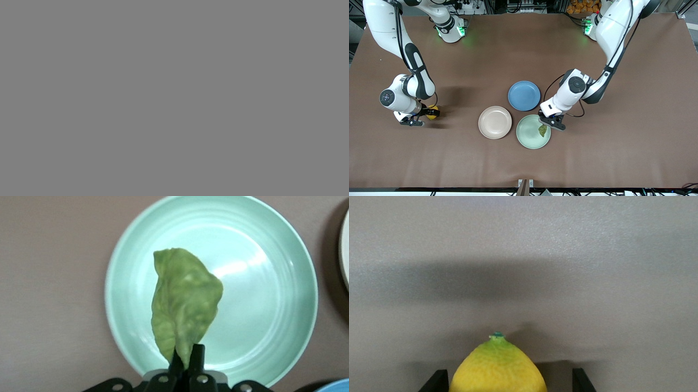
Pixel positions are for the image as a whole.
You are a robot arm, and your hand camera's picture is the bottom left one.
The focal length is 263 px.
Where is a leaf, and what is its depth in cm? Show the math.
Location: (187, 299)
Opposite edges: (151, 307), (217, 310)
Size in pixels = √((217 - 151)² + (310 - 307)²) = 66 px
Physical size ≈ 4.0 cm
Depth = focal length × physical size / size in pixels = 263 × 4.0 / 66 = 15.9 cm
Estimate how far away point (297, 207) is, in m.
0.302
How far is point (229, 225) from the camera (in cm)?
27.4
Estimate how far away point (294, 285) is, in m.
0.270
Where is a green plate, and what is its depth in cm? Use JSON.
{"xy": [271, 307], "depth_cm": 26.9}
